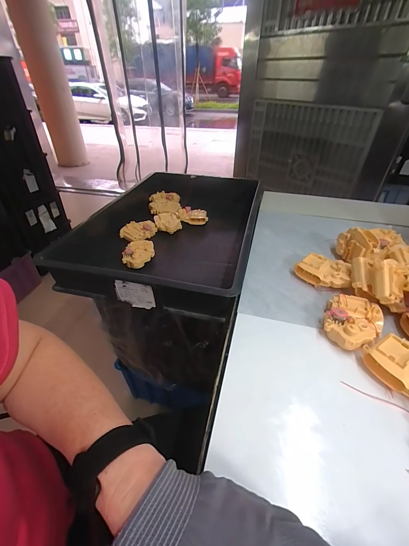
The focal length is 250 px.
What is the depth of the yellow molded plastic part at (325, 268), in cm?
45.7
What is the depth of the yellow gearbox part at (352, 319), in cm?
37.4
